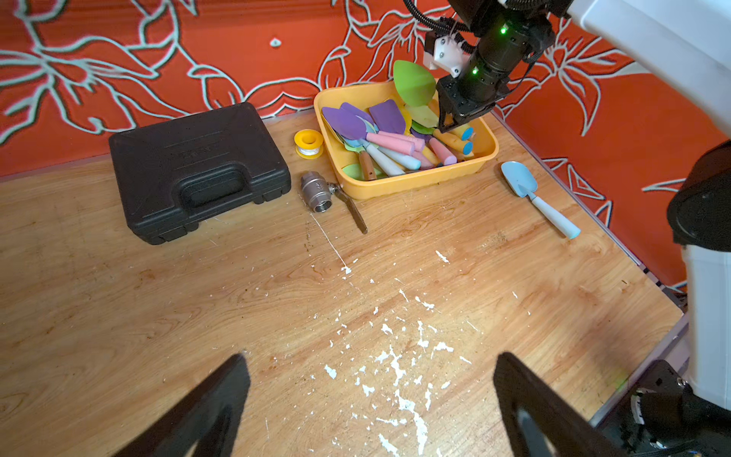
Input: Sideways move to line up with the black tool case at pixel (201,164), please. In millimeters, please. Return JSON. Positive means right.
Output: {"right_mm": -269}
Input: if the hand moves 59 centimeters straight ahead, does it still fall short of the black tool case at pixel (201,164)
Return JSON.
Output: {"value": false}
